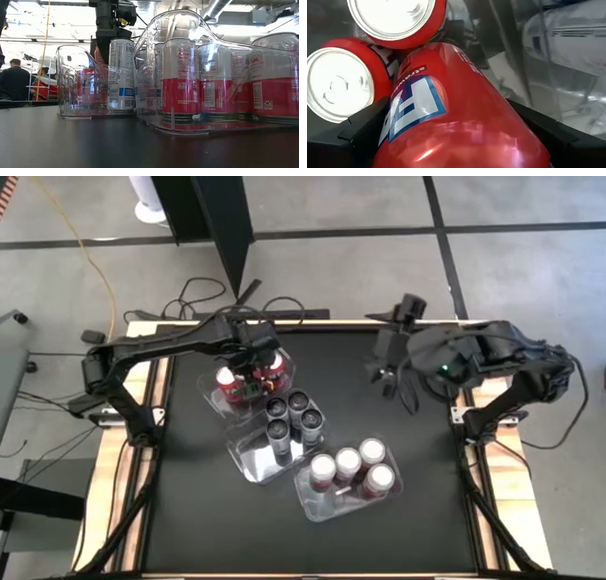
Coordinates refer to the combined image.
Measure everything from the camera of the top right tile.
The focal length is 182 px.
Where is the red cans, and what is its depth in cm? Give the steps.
Position in the image: (396, 7)
Edge pixels: (350, 11), (445, 11)
Size in pixels = 445 - 350 = 95 px
Physical size ≈ 5.7 cm
Distance = focal length · physical size / size in pixels = 182 · 5.7 / 95 = 10.9 cm
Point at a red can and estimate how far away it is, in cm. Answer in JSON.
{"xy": [457, 124], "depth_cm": 5.7}
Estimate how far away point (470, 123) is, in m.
0.057
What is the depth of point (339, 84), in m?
0.117
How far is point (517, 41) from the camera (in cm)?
22.7
